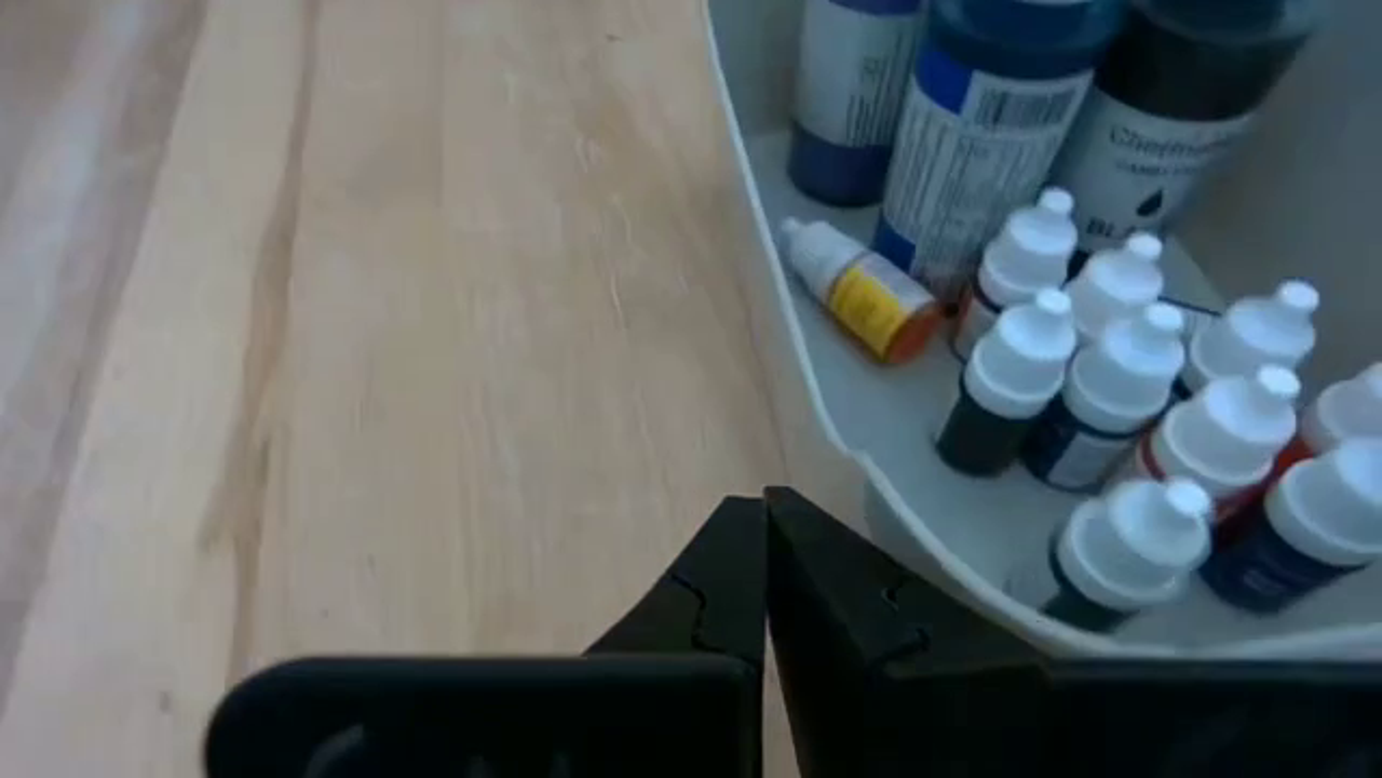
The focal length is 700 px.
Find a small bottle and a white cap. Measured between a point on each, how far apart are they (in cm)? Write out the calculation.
Small bottle: at (879, 303), depth ≈ 17.3 cm
White cap: at (1015, 370), depth ≈ 13.6 cm
Gap in the image plane ≈ 2.4 cm
Depth gap = 17.3 - 13.6 = 3.7 cm
Distance = √(gap in the image plane² + depth gap²) = √(2.4² + 3.7²) = 4.4 cm
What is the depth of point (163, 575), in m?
0.16
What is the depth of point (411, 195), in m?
0.23
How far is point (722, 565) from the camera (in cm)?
7.6
